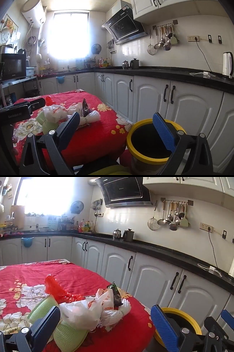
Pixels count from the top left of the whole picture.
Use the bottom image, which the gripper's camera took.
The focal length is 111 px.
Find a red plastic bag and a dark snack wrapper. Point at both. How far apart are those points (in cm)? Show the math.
Red plastic bag: pixel (55, 287), depth ≈ 25.5 cm
Dark snack wrapper: pixel (115, 293), depth ≈ 31.9 cm
Offset across the image ≈ 15.6 cm
Depth offset = 31.9 - 25.5 = 6.4 cm
Total distance = √(offset across the image² + depth offset²) = √(15.6² + 6.4²) = 16.9 cm
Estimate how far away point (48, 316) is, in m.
0.087
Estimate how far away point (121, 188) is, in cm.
119.7
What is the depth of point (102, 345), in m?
0.219
